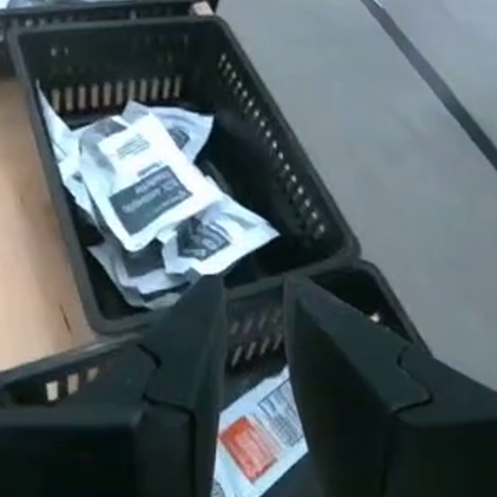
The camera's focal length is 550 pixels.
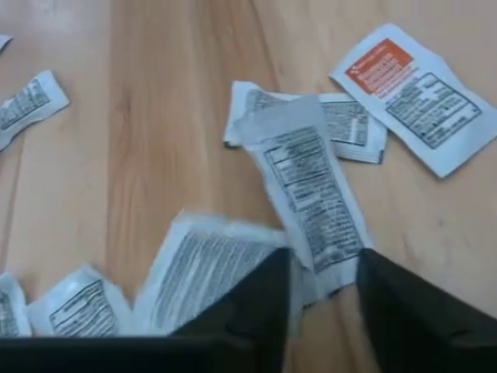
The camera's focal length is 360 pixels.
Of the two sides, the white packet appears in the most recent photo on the right.
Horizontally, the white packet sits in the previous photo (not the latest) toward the left.
